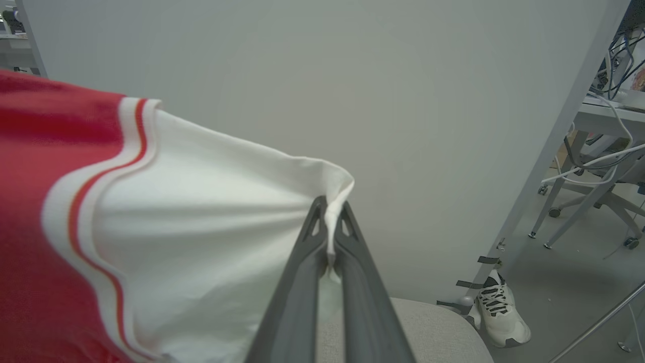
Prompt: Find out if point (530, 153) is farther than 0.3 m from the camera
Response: yep

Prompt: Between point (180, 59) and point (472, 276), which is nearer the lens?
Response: point (180, 59)

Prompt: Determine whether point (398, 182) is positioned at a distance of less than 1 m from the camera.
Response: yep

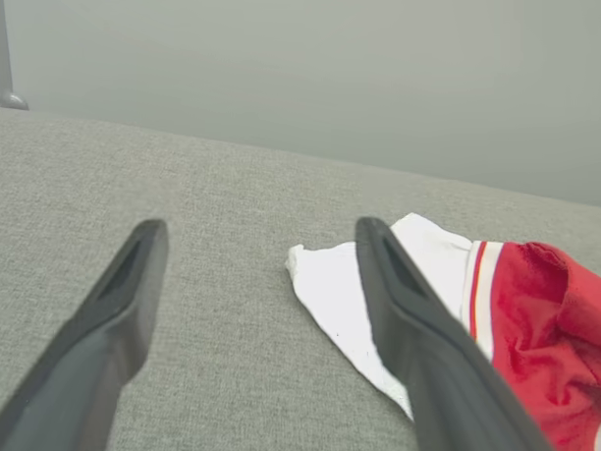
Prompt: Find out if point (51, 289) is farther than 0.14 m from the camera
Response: yep

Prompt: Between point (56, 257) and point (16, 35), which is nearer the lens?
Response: point (56, 257)

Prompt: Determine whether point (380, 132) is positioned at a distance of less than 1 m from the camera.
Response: yep

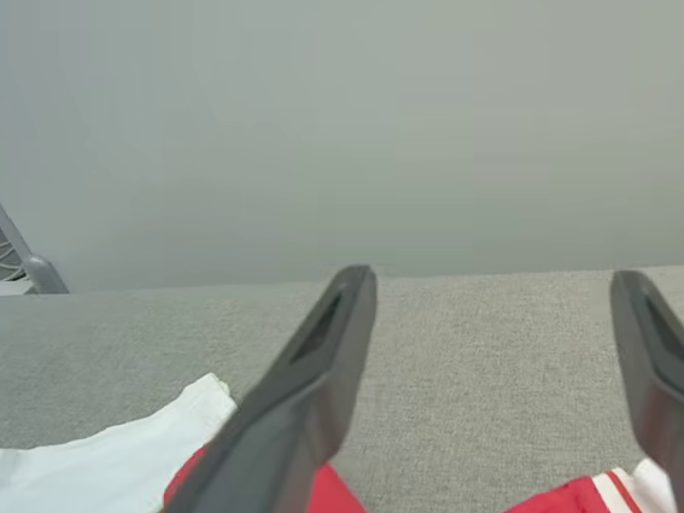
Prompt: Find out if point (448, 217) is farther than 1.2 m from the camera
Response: nope

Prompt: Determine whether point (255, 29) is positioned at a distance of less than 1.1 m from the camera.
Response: yep

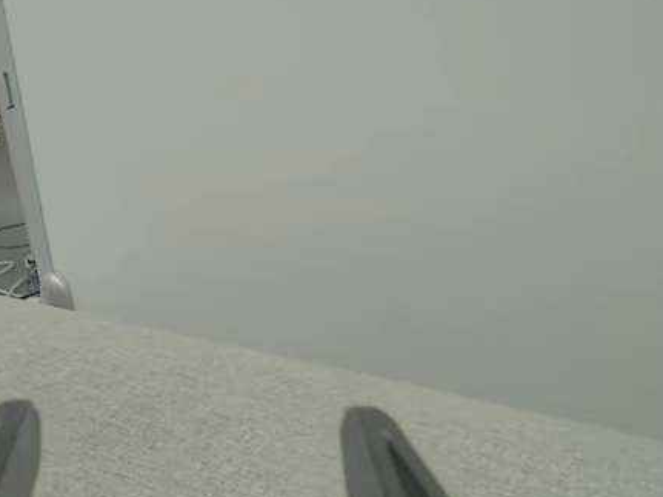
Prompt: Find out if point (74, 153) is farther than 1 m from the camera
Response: nope

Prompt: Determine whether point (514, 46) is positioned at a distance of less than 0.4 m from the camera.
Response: nope

